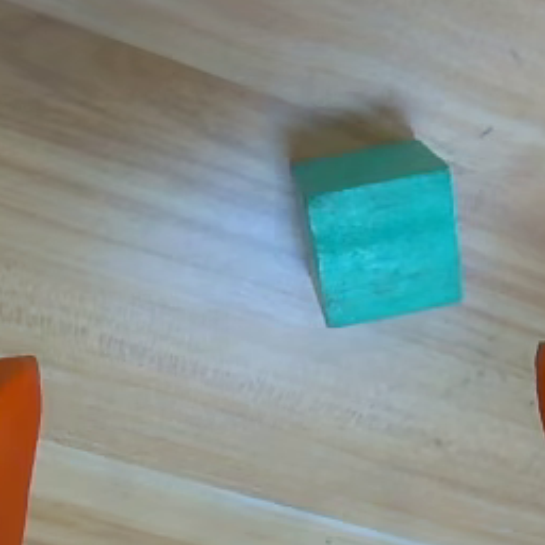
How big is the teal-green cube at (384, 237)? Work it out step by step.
Physical size ≈ 4.9 cm
Endpoints: (367, 151), (400, 313)
Size in pixels = √((400 − 367)² + (313 − 151)²) = 165 px
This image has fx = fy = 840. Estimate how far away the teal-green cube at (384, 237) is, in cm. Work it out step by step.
Distance = focal length × physical size / size in pixels = 840 × 4.9 / 165 = 24.9 cm
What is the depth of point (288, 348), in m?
0.29
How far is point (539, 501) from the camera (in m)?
0.32
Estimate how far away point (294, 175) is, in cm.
25.4
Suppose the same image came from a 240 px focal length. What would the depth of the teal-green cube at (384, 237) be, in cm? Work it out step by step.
Distance = focal length × physical size / size in pixels = 240 × 4.9 / 165 = 7.1 cm
